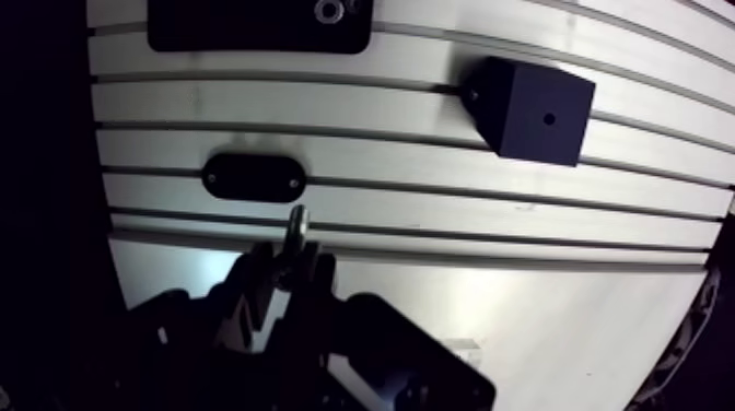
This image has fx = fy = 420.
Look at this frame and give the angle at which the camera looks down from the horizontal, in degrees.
65

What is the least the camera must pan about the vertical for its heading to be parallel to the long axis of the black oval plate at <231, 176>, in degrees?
83

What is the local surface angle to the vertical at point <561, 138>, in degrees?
88

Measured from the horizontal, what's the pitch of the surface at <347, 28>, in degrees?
9

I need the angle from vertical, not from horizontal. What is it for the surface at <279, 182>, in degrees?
72

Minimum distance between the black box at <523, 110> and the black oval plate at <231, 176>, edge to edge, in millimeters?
159

